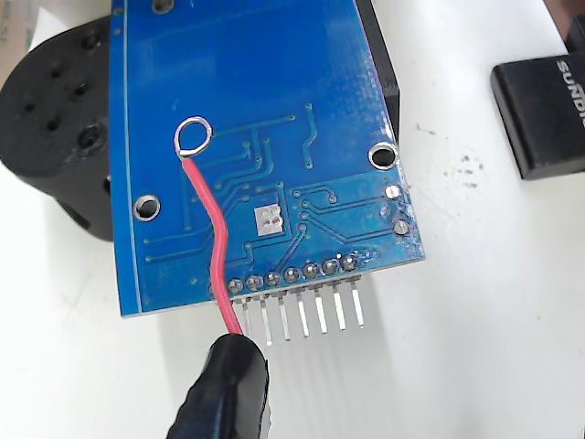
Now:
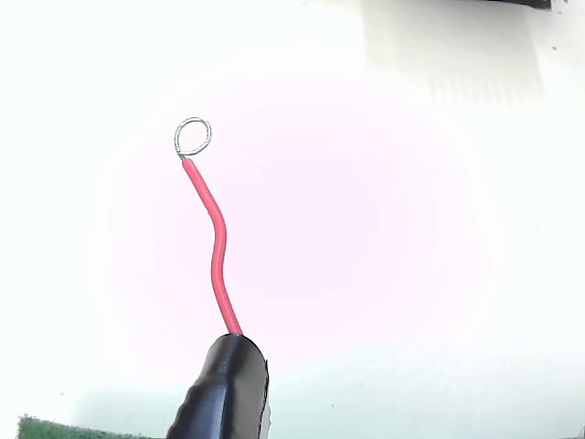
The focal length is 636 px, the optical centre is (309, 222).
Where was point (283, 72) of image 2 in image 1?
[80, 379]
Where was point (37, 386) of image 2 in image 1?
out of view
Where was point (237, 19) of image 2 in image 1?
[23, 307]
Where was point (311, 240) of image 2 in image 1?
out of view
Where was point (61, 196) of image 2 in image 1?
out of view
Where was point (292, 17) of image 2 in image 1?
[73, 295]
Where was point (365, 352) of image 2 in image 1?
out of view
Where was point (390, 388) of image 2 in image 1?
out of view
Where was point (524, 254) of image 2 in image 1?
out of view
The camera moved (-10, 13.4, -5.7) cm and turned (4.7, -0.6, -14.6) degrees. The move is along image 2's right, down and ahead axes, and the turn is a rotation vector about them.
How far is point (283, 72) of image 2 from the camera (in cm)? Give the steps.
In image 1: (80, 379)
Lens distortion: too large to triangulate
Depth ≈ 29.9 cm
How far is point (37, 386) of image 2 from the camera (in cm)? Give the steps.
In image 1: out of view, so can't triangulate
Depth ≈ 23.8 cm
